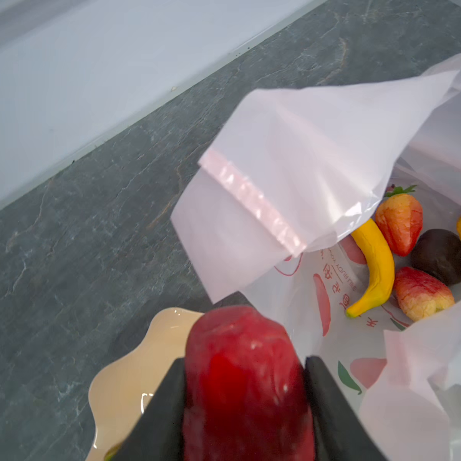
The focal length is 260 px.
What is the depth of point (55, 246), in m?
0.411
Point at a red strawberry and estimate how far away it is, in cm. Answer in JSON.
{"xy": [244, 379], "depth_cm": 8.0}
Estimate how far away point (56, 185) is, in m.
0.454
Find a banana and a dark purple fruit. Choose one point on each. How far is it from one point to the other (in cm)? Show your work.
Banana: pixel (375, 267), depth ≈ 32.6 cm
Dark purple fruit: pixel (436, 256), depth ≈ 30.0 cm
Difference across the image ≈ 6.0 cm
Depth difference = 32.6 - 30.0 = 2.6 cm
Distance = √(difference across the image² + depth difference²) = √(6.0² + 2.6²) = 6.5 cm
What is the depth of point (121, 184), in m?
0.438
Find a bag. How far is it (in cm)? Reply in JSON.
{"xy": [309, 159], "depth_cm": 8.4}
